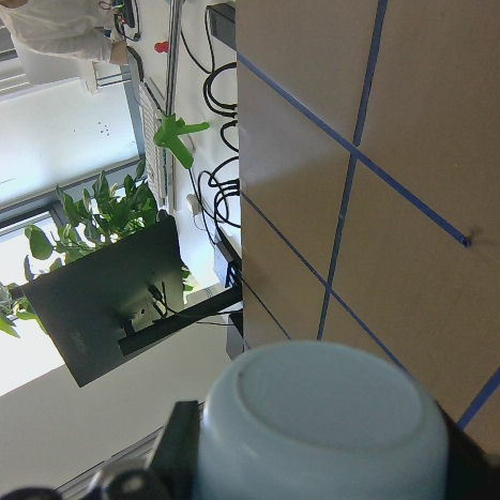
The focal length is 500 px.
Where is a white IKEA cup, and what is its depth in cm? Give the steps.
Location: (309, 420)
Opposite edges: (202, 420), (443, 420)
Size in the image = 443 − 202 = 241 px
Physical size ≈ 5.9 cm
Depth = focal length × physical size ÷ size in the image = 500 × 5.9 ÷ 241 = 12.2 cm
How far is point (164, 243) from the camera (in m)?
1.058
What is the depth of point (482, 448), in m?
0.553
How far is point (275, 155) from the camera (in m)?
0.676
